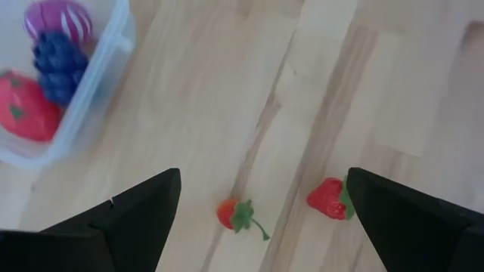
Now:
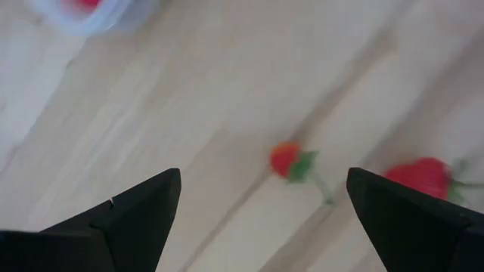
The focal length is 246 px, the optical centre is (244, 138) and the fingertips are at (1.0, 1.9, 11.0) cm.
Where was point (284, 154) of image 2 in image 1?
[226, 208]
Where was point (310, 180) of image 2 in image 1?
[253, 224]
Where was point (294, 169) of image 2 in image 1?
[237, 220]
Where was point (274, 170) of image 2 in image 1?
[222, 225]
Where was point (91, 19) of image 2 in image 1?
[48, 151]
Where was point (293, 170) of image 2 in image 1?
[236, 221]
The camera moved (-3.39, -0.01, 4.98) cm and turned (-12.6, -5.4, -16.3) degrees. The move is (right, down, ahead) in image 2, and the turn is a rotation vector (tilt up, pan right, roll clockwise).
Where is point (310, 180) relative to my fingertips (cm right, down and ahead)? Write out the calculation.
In image 1: (253, 224)
Lens distortion: small
Corrected for the turn = (253, 224) rotated by (12.6, 5.4, 16.3) degrees = (259, 170)
Disparity in x = 259 - 310 = -51 px
Pixels from centre = 259 - 244 = 15 px
Depth = (focal length * move right - pixels from centre * move ahead) / disparity = (246 * (-3.39) - 15 * 4.98) / (-51) = (-833.94 - 74.7) / (-51) = -908.64 / (-51) = 17.8 cm
Right of the camera = (x - centre x) * depth / focal length = (310 - 244) * 17.8 / 246 = 4.8 cm
Down from the camera = (y - centre y) * depth / focal length = (180 - 138) * 17.8 / 246 = 3.0 cm
Offset = (right, down, depth) - fingertips = (4.8, 3.0, 17.8) - (1.0, 1.9, 11.0) = (3.8, 1.1, 6.8) cm
Between the fingers? no
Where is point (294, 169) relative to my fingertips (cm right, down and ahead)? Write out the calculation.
In image 1: (237, 220)
Lens distortion: small
Corrected for the turn = (237, 220) rotated by (12.6, 5.4, 16.3) degrees = (246, 162)
Disparity in x = 246 - 294 = -48 px
Pixels from centre = 246 - 244 = 2 px
Depth = (focal length * move right - pixels from centre * move ahead) / disparity = (246 * (-3.39) - 2 * 4.98) / (-48) = (-833.94 - 9.96) / (-48) = -843.9 / (-48) = 17.6 cm
Right of the camera = (x - centre x) * depth / focal length = (294 - 244) * 17.6 / 246 = 3.6 cm
Down from the camera = (y - centre y) * depth / focal length = (169 - 138) * 17.6 / 246 = 2.2 cm
Offset = (right, down, depth) - fingertips = (3.6, 2.2, 17.6) - (1.0, 1.9, 11.0) = (2.6, 0.3, 6.6) cm
Between the fingers? no
